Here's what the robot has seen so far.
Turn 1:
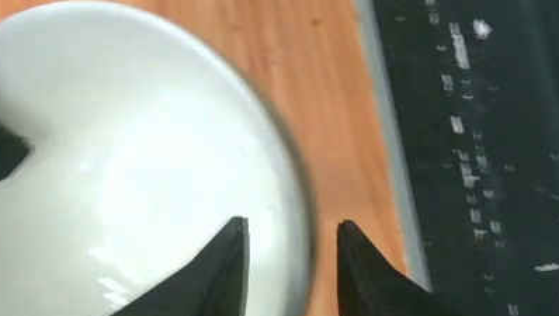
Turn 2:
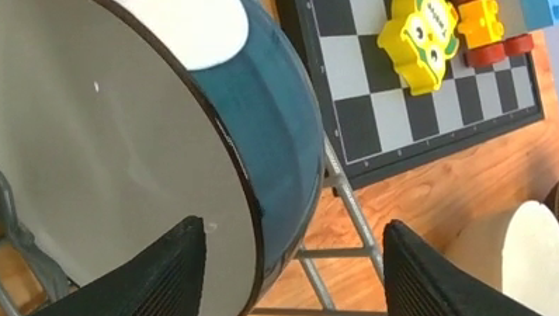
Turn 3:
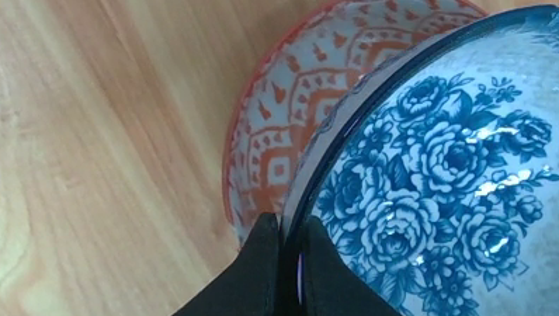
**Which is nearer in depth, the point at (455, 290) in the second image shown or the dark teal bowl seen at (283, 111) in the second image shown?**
The point at (455, 290) in the second image shown.

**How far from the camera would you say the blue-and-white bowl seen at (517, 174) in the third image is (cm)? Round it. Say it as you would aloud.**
Eighteen centimetres.

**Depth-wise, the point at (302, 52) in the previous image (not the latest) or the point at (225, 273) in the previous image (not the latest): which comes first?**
The point at (225, 273) in the previous image (not the latest).

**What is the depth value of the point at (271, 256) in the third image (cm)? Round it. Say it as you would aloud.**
Eleven centimetres.

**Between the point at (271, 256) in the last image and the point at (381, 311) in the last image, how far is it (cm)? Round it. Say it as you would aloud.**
Three centimetres.

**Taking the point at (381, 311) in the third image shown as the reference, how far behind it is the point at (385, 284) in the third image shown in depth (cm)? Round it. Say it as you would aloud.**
Nine centimetres.

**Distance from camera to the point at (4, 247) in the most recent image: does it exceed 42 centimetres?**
No.

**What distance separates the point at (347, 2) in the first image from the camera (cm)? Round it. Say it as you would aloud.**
Thirty centimetres.

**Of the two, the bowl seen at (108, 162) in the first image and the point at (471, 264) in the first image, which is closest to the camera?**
The bowl seen at (108, 162) in the first image.

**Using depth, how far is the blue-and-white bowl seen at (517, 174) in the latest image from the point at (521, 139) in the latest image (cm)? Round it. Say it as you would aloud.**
One centimetre.

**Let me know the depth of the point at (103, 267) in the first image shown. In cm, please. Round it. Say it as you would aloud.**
Twenty centimetres.

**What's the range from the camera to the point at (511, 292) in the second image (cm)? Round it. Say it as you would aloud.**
Forty-three centimetres.

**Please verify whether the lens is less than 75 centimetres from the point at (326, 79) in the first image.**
Yes.

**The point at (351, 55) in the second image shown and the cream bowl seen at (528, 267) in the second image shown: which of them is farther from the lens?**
The cream bowl seen at (528, 267) in the second image shown.

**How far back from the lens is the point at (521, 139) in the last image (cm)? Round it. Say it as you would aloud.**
Eighteen centimetres.

